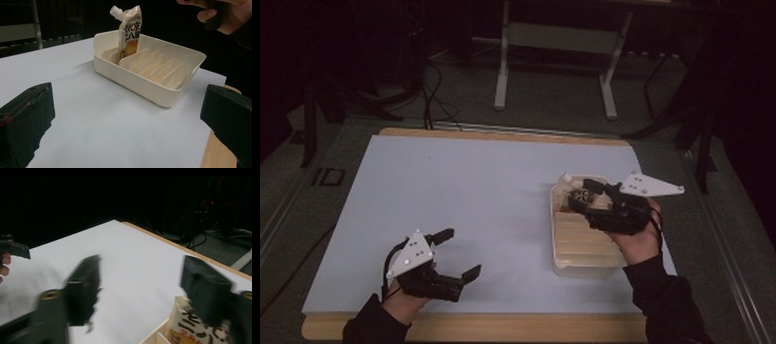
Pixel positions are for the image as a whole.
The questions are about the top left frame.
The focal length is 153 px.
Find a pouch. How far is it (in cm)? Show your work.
Pixel: (127, 29)
Endpoints: (125, 10), (132, 53)
Span in pixels = sqrt((132 - 125)**2 + (53 - 10)**2) = 44 px
True span ~ 9.5 cm
Depth = focal length * true span / span in pixels = 153 * 9.5 / 44 = 33.0 cm
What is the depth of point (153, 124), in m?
0.266
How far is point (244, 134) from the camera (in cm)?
6.4
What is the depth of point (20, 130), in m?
0.057
